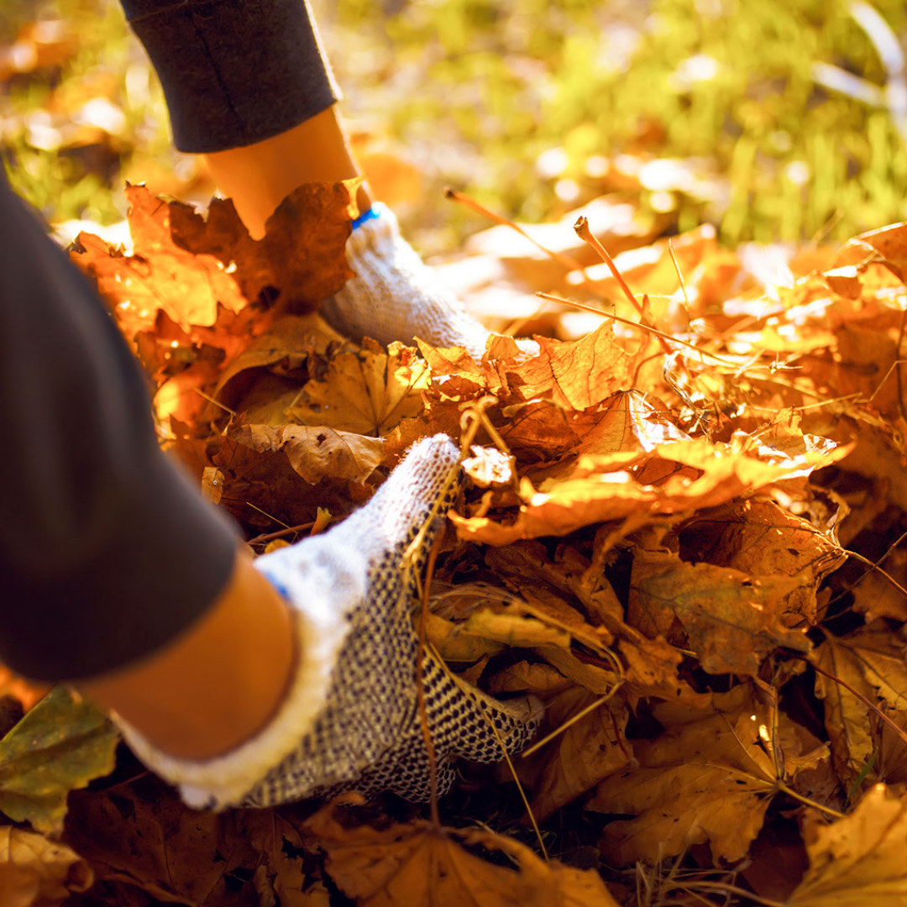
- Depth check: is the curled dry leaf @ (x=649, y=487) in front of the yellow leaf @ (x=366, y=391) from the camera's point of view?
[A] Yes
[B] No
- A
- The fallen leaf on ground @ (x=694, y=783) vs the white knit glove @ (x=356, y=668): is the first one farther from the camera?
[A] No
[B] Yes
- B
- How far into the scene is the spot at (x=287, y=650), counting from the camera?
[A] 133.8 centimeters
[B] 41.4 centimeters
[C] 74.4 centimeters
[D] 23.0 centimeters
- B
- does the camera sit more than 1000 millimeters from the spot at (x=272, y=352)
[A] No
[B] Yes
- A
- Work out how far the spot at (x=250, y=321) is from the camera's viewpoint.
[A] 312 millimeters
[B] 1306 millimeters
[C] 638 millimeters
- C
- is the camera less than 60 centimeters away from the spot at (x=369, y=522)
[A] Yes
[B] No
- A
